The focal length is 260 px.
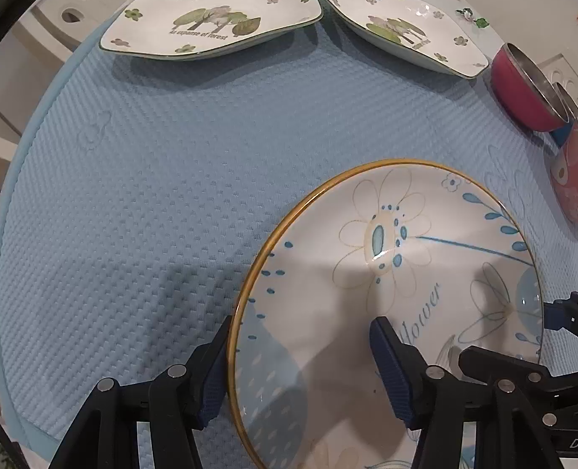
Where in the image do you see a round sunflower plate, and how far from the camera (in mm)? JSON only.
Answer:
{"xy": [350, 277], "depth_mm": 118}

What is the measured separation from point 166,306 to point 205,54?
0.465 feet

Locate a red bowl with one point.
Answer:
(518,92)

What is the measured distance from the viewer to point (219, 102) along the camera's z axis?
0.146 metres

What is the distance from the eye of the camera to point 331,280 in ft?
0.373

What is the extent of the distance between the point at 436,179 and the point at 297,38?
0.162 m

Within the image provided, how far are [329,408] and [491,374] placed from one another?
0.083 metres

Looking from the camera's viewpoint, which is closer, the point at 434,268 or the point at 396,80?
the point at 434,268

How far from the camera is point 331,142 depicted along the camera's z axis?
14.6 cm

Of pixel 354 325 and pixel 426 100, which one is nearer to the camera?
pixel 354 325

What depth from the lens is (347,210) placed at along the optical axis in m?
0.111

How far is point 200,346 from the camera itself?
0.281 feet

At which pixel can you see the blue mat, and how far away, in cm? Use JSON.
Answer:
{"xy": [152, 164], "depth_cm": 13.2}

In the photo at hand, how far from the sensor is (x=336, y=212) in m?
0.109

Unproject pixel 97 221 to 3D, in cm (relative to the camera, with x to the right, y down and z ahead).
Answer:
(-11.1, -1.0, 12.1)

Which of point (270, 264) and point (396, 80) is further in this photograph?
point (396, 80)

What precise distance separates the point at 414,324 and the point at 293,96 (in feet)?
0.510

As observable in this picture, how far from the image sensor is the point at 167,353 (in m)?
0.109

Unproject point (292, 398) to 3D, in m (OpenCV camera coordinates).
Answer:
(0.001, 0.072, 0.098)

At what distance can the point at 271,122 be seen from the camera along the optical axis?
5.73 inches
